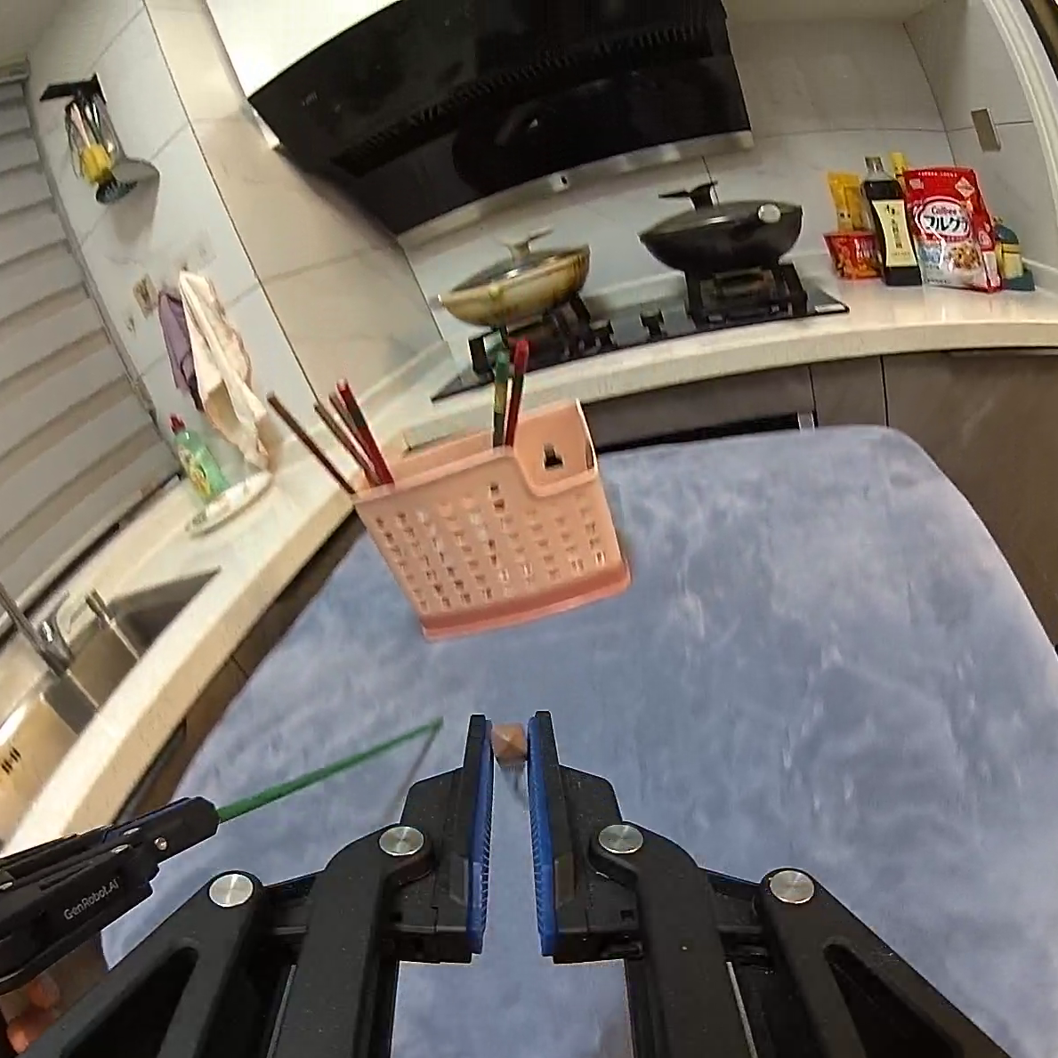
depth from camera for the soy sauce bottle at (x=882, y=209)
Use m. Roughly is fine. 0.65 m
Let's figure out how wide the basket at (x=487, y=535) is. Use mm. 180 mm
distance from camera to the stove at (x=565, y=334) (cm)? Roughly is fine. 101 cm
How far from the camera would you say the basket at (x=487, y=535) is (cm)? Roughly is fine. 41 cm
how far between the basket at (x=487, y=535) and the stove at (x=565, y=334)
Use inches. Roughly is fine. 30 in
